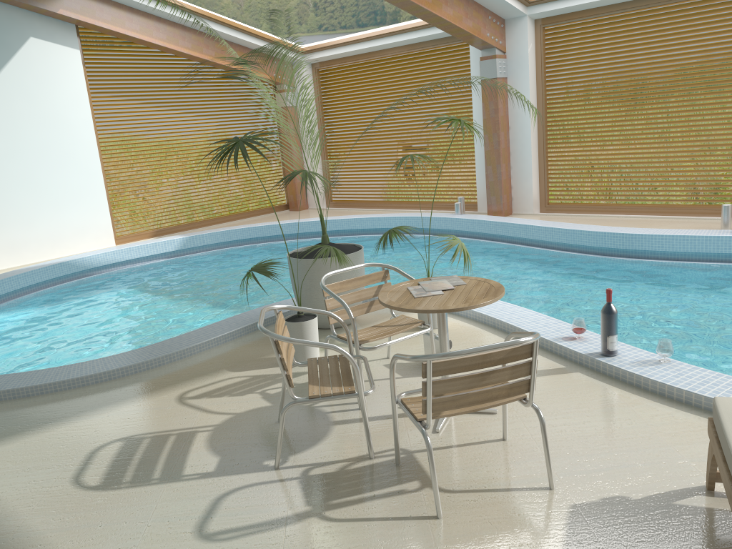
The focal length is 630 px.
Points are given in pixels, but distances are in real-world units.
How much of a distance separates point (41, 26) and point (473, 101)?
6929 mm

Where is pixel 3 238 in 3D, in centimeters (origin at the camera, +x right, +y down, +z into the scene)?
(-554, -55, 970)

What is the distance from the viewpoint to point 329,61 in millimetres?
12780

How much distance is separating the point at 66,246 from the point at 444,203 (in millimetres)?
6568

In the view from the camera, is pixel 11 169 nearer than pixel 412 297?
No

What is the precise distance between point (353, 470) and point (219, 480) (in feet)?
2.21

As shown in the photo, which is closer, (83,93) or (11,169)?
(11,169)

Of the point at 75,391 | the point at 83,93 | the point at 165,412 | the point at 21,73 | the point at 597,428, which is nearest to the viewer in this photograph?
the point at 597,428

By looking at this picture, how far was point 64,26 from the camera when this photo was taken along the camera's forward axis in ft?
33.1

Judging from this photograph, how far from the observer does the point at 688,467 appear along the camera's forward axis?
290 cm

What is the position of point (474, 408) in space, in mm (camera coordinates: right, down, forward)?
(495, 612, 2897)

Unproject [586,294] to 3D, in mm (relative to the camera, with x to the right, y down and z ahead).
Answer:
(2291, 212, 6587)

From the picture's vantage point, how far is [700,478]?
282 cm

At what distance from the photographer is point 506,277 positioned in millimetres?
7570

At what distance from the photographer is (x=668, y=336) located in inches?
206

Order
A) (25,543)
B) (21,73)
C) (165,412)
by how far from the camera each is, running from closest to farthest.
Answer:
(25,543) → (165,412) → (21,73)

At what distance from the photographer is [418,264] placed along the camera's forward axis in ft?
28.6

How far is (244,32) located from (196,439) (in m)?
9.91

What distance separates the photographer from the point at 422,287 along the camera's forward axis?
3.63 meters

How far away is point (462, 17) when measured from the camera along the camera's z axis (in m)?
9.02

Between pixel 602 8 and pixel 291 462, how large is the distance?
8.41 metres

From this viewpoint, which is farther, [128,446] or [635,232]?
[635,232]

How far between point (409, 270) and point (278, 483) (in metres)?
5.50
